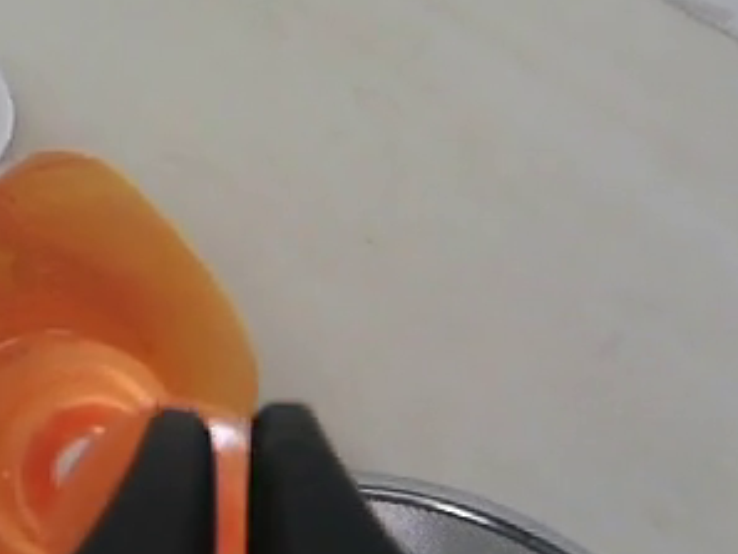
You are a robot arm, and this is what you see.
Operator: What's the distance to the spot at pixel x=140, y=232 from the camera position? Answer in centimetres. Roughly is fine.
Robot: 26 cm.
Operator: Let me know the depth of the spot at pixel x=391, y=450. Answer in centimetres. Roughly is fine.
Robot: 41 cm.
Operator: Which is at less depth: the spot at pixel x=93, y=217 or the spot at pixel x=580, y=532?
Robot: The spot at pixel x=93, y=217.
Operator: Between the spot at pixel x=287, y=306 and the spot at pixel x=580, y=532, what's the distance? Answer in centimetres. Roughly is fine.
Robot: 12 cm.
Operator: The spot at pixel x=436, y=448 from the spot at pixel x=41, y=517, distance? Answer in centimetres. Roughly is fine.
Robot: 20 cm.
